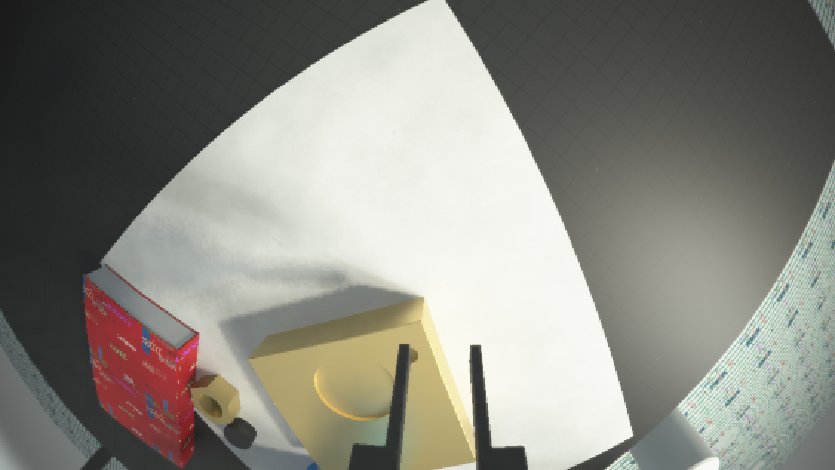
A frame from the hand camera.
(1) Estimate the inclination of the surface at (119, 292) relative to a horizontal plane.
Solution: 89 deg
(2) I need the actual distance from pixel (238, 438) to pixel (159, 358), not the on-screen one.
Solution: 4 inches
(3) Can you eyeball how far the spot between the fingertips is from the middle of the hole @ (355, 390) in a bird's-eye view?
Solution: 3 inches
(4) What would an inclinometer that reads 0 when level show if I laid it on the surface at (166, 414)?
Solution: 0 deg
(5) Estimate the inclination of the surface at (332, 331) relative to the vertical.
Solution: 0 deg
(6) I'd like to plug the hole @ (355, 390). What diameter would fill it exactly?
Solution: 2 inches
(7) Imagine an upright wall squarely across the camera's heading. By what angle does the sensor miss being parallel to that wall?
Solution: 76 deg
